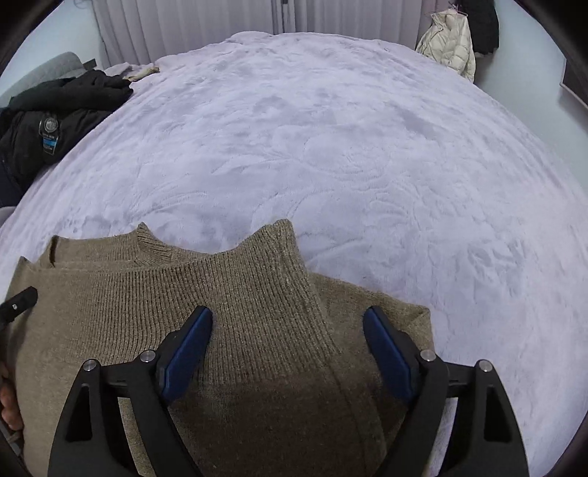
Input: Is the surface at x=263, y=272 nearer the camera than the surface at x=106, y=221, or is it the reverse?
Output: The surface at x=263, y=272.
Input: Seen from the camera, which is farther off, the surface at x=320, y=220 or the surface at x=117, y=120?
Output: The surface at x=117, y=120.
Input: Which is closer: the surface at x=213, y=183, the surface at x=380, y=418?
Output: The surface at x=380, y=418.
Input: Camera distance of the surface at x=132, y=286?
Output: 4.3 inches.
